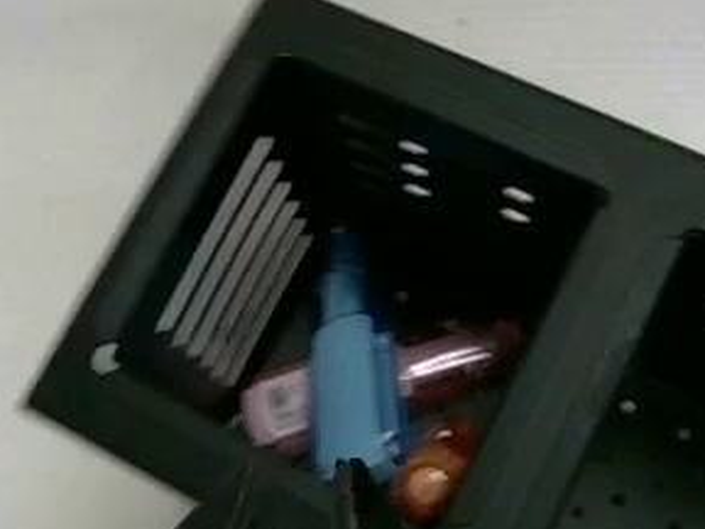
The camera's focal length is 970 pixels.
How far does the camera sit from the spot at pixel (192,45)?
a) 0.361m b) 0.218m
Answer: a)
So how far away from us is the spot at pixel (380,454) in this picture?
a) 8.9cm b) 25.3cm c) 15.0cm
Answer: b)
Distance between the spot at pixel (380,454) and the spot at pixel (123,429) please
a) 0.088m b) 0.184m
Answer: a)
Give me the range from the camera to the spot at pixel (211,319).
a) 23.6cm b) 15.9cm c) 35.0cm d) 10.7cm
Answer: a)
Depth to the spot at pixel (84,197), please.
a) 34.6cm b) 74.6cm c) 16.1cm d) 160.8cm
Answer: a)
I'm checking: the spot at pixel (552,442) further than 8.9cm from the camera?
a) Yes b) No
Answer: a)
